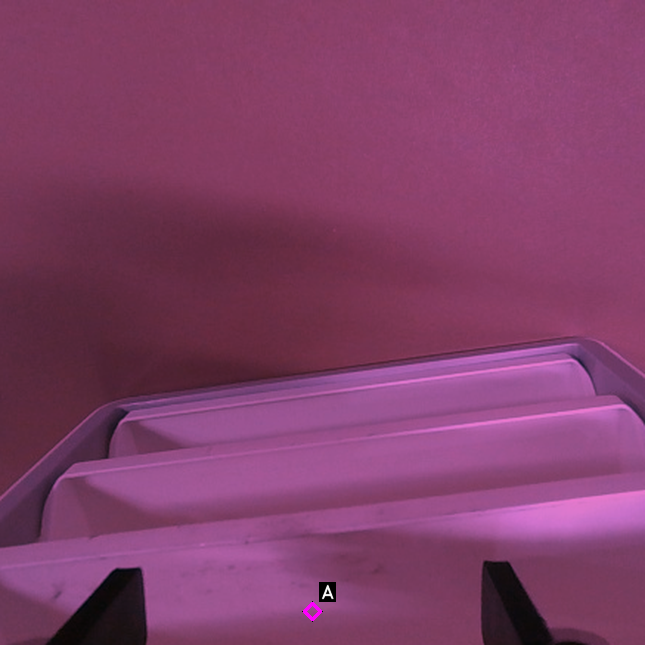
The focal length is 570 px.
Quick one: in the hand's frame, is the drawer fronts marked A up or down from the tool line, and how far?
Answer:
In the end effector frame, the vertical misalignment between the approach axis and the drawer fronts marked A is 2cm down.
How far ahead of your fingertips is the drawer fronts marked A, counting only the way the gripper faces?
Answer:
Looking down the gripper's axis, the fingertips are behind the drawer fronts marked A by 2cm.
